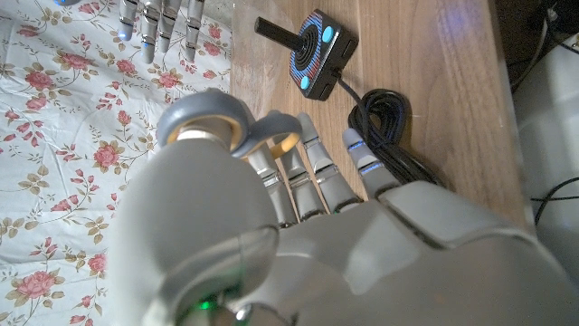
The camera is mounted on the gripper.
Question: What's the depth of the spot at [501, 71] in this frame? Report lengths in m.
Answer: 0.138 metres

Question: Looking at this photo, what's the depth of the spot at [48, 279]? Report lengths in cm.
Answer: 51.5 centimetres

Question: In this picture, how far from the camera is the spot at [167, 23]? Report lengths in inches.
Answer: 11.0 inches

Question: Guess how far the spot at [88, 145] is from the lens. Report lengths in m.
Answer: 0.600 metres

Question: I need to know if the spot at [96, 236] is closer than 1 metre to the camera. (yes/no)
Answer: Yes

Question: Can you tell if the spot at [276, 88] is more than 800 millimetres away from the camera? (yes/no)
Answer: No

